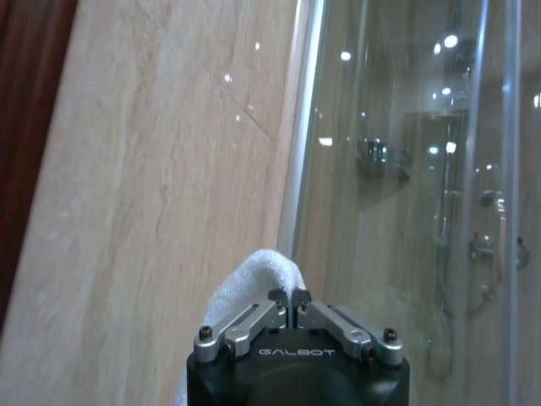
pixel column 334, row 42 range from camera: 30 inches.
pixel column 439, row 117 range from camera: 23 inches.
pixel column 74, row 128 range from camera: 11 inches.
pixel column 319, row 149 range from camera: 28 inches.
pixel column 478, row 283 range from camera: 20 inches.
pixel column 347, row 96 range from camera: 28 inches.
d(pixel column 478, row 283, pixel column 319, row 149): 16 inches.
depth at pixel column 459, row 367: 20 inches.
